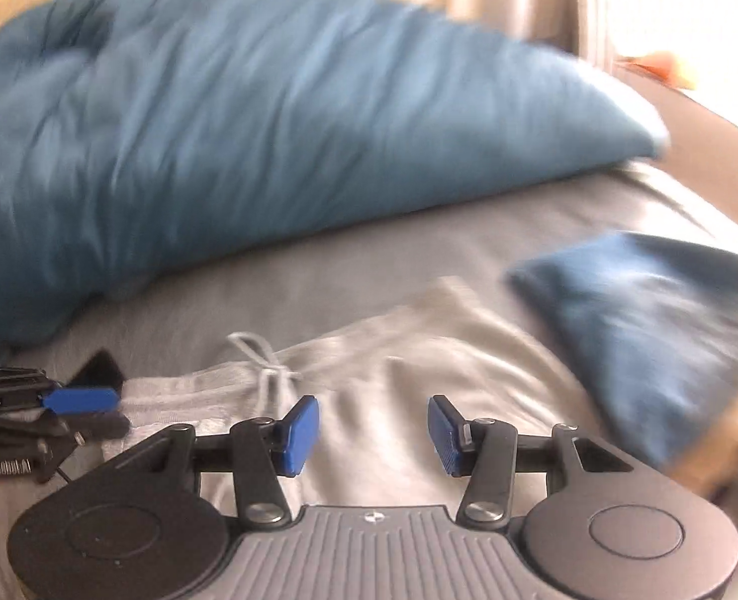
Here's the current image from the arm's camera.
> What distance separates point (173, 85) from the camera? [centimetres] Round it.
Approx. 29cm
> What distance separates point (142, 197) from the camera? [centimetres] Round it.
Approx. 29cm
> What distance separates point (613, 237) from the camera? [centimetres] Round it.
Approx. 37cm
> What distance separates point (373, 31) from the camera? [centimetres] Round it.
Approx. 38cm
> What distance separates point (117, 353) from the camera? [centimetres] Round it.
Approx. 32cm
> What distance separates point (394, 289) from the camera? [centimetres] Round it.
Approx. 36cm
